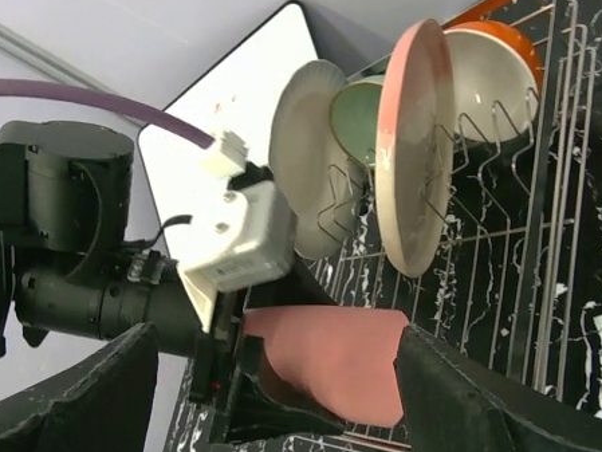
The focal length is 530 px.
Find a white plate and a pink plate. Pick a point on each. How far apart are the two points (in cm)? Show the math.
White plate: at (322, 183), depth ≈ 58.5 cm
Pink plate: at (414, 145), depth ≈ 39.8 cm
Gap in the image plane ≈ 5.5 cm
Depth gap = 58.5 − 39.8 = 18.7 cm
Total distance = √(gap in the image plane² + depth gap²) = √(5.5² + 18.7²) = 19.5 cm
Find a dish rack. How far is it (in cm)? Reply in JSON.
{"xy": [495, 295], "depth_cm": 46.8}
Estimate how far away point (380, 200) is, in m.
0.363
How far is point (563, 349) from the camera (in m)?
0.382
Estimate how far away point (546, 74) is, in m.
0.386
